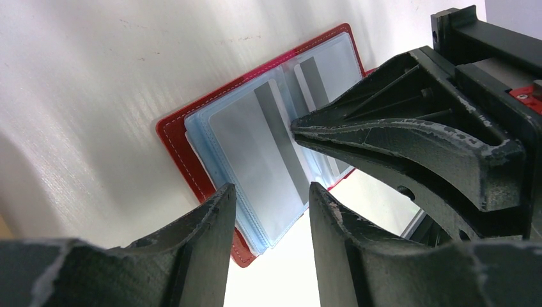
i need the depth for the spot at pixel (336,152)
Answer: 15.1 cm.
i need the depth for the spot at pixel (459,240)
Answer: 10.5 cm.
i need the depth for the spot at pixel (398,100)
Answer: 14.1 cm.
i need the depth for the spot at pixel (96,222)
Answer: 12.7 cm.
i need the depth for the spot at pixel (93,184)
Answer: 12.4 cm.
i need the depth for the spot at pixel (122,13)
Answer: 12.4 cm.
